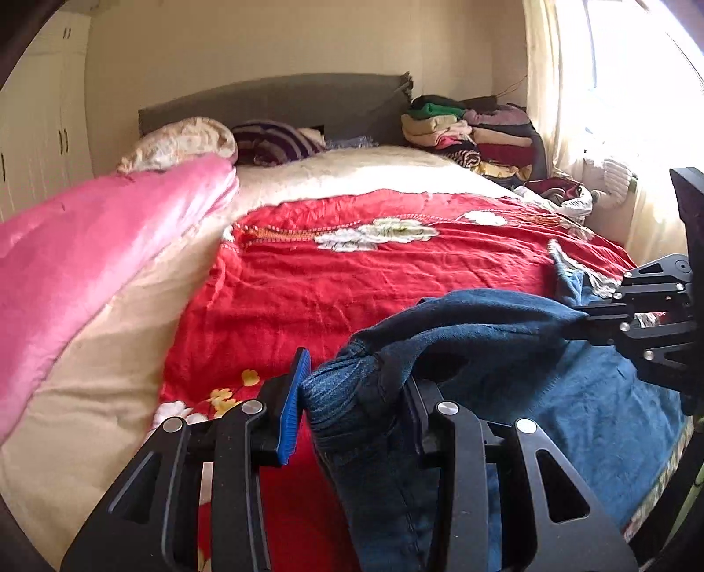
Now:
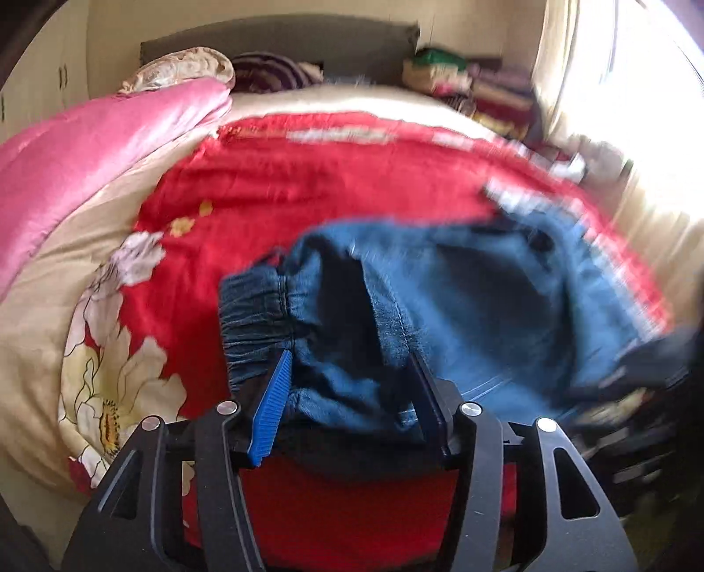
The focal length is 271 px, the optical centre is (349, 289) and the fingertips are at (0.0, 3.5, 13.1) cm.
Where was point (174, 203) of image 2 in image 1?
[207, 364]
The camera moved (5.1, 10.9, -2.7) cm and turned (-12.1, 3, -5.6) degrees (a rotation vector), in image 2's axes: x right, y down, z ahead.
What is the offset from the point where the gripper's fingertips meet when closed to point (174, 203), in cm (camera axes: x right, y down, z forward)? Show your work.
Match in image 1: (207, 364)
Lens distortion: too large to triangulate
Depth by eye ≈ 24.9 cm
Right of the camera ≈ -19.9 cm
Down from the camera ≈ -9.9 cm
From the fingertips = (right, down, depth) - fingertips = (-19.9, -9.9, 24.9) - (0.0, 3.5, 13.1) = (-19.9, -13.4, 11.8) cm
Between the fingers? no
